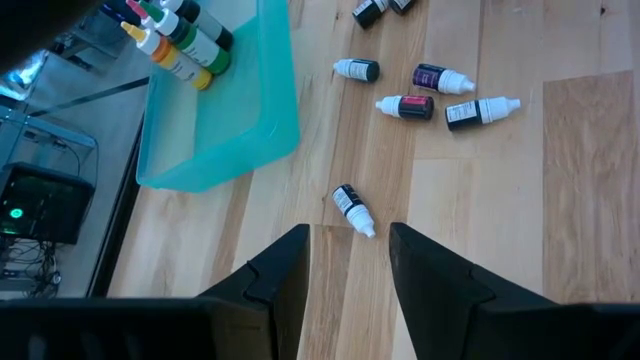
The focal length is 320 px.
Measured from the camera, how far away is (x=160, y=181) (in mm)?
340

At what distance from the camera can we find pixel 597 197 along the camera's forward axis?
7.56 inches

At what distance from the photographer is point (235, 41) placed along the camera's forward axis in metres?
0.450

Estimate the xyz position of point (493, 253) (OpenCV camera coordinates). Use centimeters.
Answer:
(11.3, 4.6, 21.3)

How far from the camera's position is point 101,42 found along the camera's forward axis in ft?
9.311

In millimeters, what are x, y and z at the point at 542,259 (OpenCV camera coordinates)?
(136, 47, 197)

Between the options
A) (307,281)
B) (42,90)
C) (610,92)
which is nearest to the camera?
(307,281)

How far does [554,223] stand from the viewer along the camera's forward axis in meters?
0.199

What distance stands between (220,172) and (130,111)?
8.452 feet

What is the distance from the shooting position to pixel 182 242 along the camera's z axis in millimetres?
386

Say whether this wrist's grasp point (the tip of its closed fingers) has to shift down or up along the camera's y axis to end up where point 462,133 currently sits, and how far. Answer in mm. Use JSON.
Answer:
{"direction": "up", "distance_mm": 57}

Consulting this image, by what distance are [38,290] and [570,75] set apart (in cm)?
319.3

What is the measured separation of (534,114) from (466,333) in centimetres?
21.6

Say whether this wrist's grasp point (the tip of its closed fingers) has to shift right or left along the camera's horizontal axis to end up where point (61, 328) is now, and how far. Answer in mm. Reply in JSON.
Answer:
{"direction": "left", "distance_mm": 38}

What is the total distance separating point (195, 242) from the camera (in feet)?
1.227

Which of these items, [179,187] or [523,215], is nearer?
[523,215]

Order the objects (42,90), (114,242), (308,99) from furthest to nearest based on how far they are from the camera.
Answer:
1. (42,90)
2. (114,242)
3. (308,99)

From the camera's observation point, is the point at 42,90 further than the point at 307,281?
Yes

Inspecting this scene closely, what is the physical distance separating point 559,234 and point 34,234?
289.6cm

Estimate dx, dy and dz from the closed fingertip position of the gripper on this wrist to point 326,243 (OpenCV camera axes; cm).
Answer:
(-0.6, 3.3, 17.2)

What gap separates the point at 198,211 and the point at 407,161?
0.255 metres

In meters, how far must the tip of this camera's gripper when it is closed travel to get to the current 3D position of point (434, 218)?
0.149

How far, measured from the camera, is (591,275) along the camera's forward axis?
0.601 ft

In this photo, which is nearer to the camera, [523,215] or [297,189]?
[523,215]

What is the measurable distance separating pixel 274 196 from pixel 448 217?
0.170 metres

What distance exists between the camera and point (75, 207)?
2.346 meters

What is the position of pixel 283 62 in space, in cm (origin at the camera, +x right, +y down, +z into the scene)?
(-4.1, -12.8, 34.4)
